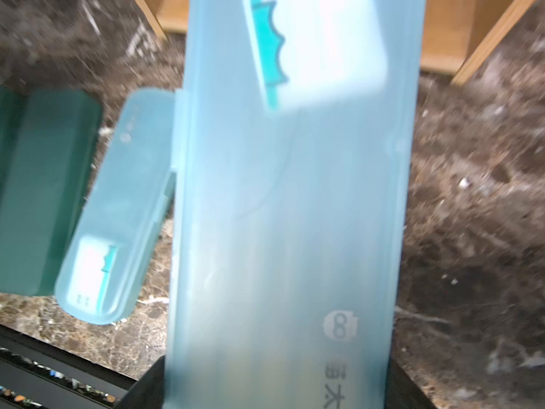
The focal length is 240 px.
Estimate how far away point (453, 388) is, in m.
0.185
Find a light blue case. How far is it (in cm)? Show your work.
Location: (110, 251)
Opposite edges: (90, 194), (163, 219)
Size in pixels = √((163 - 90)² + (219 - 194)²) = 77 px
True size ≈ 7.6 cm
Distance from the camera = focal length × true size / size in pixels = 240 × 7.6 / 77 = 23.7 cm
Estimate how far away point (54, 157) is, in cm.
24.2
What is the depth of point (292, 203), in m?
0.074
